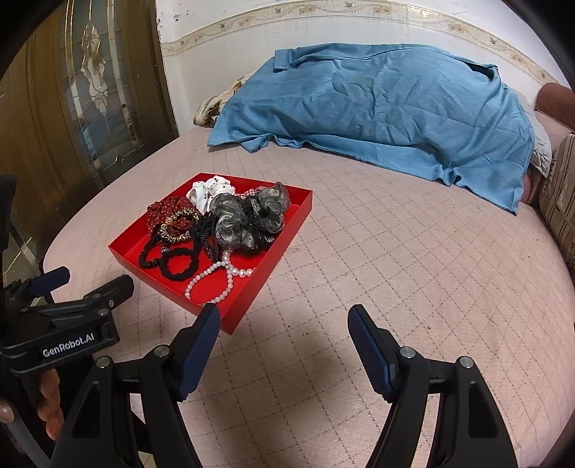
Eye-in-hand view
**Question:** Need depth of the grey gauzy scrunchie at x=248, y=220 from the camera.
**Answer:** 259 mm.

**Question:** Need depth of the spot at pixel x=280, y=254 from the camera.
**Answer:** 274 mm.

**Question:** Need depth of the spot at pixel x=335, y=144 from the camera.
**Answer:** 529 mm.

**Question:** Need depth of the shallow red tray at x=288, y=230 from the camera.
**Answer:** 278 mm.

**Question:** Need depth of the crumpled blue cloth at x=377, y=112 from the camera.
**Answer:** 434 mm.

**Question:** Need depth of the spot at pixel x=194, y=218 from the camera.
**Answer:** 295 mm.

